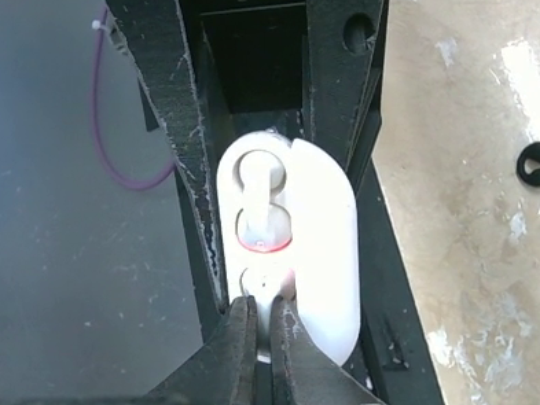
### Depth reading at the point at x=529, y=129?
13.4 inches

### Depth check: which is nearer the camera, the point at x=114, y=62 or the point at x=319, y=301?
the point at x=319, y=301

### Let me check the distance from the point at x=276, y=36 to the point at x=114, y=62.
13.9 inches

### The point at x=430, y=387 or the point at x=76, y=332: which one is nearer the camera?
the point at x=430, y=387

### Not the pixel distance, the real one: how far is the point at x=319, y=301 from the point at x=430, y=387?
9.1 inches

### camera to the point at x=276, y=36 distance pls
6.7 inches

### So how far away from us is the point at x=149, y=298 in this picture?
16.2 inches

